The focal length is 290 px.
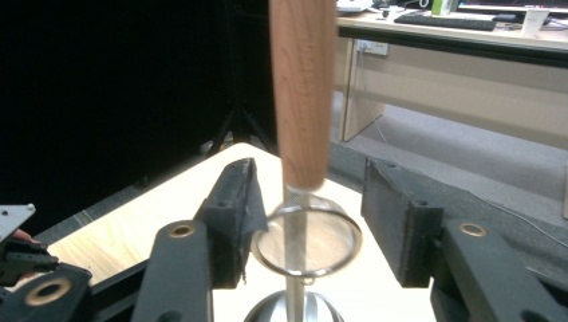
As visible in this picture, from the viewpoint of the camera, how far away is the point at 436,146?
198.4 centimetres

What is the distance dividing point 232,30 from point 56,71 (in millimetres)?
697

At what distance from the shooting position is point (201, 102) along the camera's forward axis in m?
1.485

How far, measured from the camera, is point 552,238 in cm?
135.2

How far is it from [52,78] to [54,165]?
0.316m

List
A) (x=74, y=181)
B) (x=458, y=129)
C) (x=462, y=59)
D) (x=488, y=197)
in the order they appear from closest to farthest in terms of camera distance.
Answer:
(x=74, y=181), (x=462, y=59), (x=488, y=197), (x=458, y=129)

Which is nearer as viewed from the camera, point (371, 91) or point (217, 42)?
point (217, 42)

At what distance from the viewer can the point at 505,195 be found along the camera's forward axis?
158.7 cm

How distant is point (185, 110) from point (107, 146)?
38.6 cm

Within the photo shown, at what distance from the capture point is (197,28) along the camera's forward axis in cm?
132.7

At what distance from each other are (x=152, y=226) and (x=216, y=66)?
1.156 m

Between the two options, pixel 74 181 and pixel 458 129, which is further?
pixel 458 129

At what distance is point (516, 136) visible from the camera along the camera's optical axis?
1363 millimetres

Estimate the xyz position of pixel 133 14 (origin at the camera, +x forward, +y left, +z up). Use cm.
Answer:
(109.3, 56.8, 55.4)

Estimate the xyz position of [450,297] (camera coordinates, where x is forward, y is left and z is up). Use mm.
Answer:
(68, -39, -32)

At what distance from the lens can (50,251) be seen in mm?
445

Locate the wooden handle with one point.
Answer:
(303, 86)

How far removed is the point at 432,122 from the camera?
2.265 m
